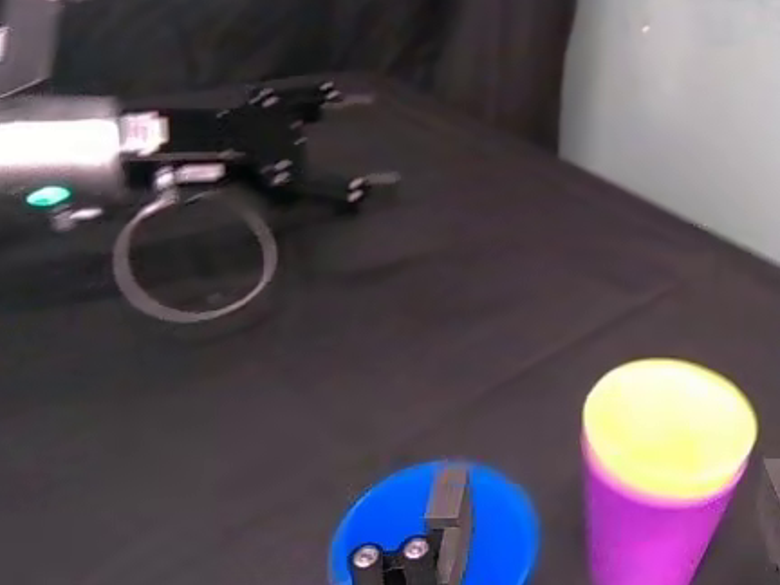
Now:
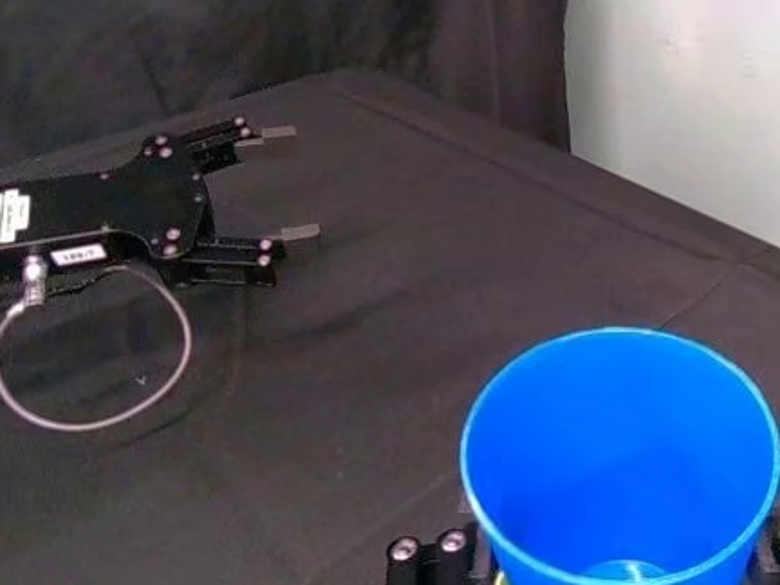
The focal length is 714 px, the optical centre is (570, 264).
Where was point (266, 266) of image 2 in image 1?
[353, 202]
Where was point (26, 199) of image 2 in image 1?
[165, 120]
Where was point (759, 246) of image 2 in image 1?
[732, 247]
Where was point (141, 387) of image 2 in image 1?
[219, 299]
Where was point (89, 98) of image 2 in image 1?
[128, 63]
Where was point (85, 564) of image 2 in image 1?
[186, 425]
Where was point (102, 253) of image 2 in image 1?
[217, 174]
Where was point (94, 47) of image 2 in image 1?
[142, 17]
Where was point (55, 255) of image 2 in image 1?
[179, 171]
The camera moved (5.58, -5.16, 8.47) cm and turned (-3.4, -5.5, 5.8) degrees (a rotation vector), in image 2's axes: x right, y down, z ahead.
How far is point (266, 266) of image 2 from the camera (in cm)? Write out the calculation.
Match in image 1: (353, 202)
Lens distortion: small
With the camera's turn undone = (353, 202) rotated by (3.4, 5.5, -5.8) degrees = (418, 180)
Shift in x = 418 - 266 = 152 px
Pixels from centre = 418 - 570 = -152 px
Depth = (focal length * move right - pixels from centre * move ahead) / shift = (714 * 5.58 - (-152) * 8.47) / 152 = (3984.12 - (-1287.44)) / 152 = 5271.56 / 152 = 34.7 cm
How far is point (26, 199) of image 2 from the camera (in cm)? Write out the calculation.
Match in image 1: (165, 120)
Lens distortion: too large to triangulate
Depth by eye: about 33.7 cm
